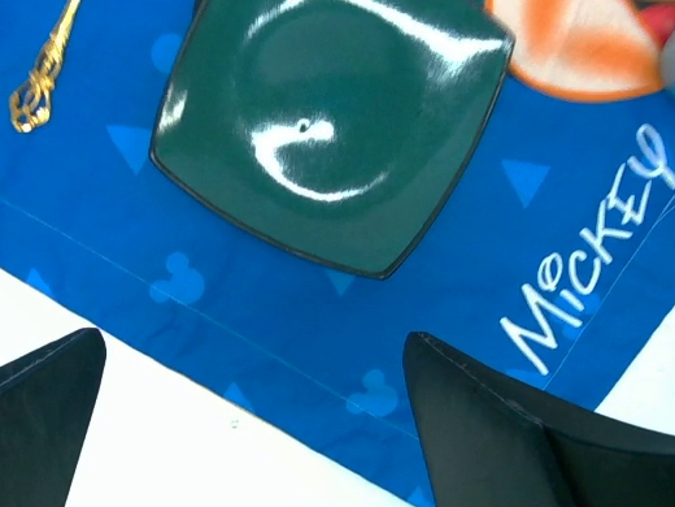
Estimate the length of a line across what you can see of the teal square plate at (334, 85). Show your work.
Real size ≈ 18.6 cm
Opposite edges: (191, 26), (465, 163)
Size in pixels = sqrt((465 - 191)^2 + (163 - 26)^2) = 306 px
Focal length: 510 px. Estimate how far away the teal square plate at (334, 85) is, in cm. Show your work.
Depth = focal length * real size / size in pixels = 510 * 18.6 / 306 = 31.0 cm
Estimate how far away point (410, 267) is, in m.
0.339
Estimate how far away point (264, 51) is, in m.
0.304
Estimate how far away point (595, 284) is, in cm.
34.3
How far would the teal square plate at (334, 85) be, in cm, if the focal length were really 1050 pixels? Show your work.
Depth = focal length * real size / size in pixels = 1050 * 18.6 / 306 = 63.8 cm
